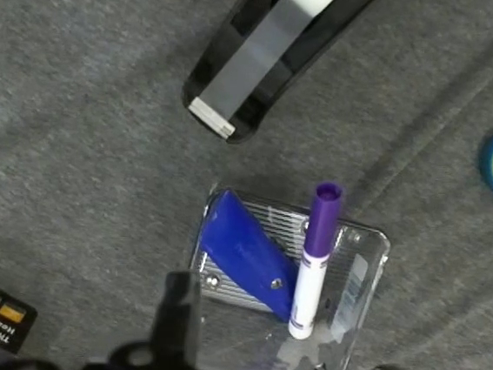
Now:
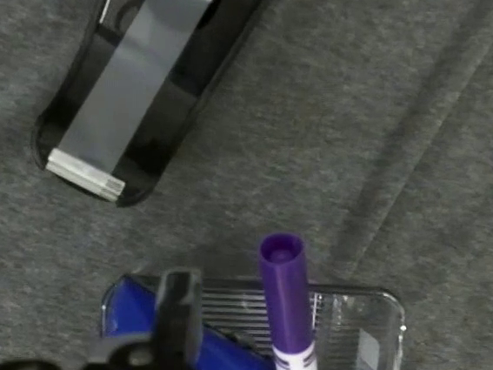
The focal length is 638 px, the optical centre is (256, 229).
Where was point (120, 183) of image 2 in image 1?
[232, 127]
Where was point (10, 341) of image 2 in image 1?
[115, 212]
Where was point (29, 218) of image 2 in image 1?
[145, 130]
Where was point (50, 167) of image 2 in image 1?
[191, 108]
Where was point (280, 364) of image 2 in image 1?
[304, 262]
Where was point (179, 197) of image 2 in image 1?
[251, 138]
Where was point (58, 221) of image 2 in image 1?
[165, 137]
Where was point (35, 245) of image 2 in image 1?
[145, 150]
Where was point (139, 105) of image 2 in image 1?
[254, 80]
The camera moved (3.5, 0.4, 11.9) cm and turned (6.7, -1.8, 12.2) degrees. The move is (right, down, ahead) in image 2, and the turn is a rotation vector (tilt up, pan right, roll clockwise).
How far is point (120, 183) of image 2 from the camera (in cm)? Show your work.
Same point in image 1: (232, 127)
Lens distortion: small
With the camera's turn undone = (232, 127) rotated by (-6.7, 1.8, -12.2) degrees = (239, 207)
Disparity in x = 239 - 120 = 119 px
Pixels from centre = 239 - 256 = -17 px
Depth = (focal length × move right - pixels from centre × move ahead) / disparity = (638 × 3.5 - (-17) × 11.9) / 119 = (2233 - (-202.3)) / 119 = 2435.3 / 119 = 20.5 cm
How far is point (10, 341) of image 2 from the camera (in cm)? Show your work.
Same point in image 1: (115, 212)
Lens distortion: small
With the camera's turn undone = (115, 212) rotated by (-6.7, 1.8, -12.2) degrees = (142, 314)
Disparity in x = 142 - 10 = 132 px
Pixels from centre = 142 - 256 = -114 px
Depth = (focal length × move right - pixels from centre × move ahead) / disparity = (638 × 3.5 - (-114) × 11.9) / 132 = (2233 - (-1356.6)) / 132 = 3589.6 / 132 = 27.2 cm
